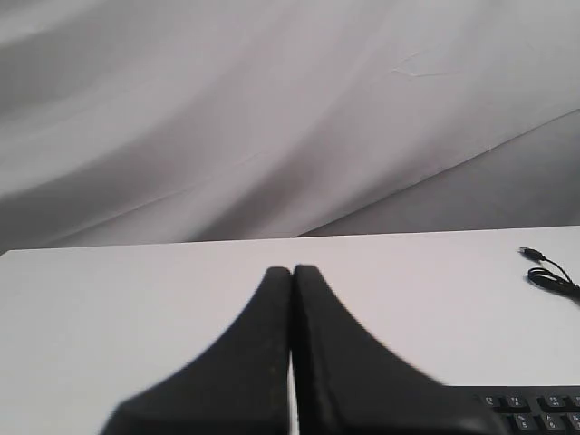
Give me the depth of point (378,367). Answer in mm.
69 mm

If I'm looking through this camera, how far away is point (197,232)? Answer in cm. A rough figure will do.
76 cm

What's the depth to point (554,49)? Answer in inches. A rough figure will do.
25 in

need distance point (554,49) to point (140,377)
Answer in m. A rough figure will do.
0.65 m

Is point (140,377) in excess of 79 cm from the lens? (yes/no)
no

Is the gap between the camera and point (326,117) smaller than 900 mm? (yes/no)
yes

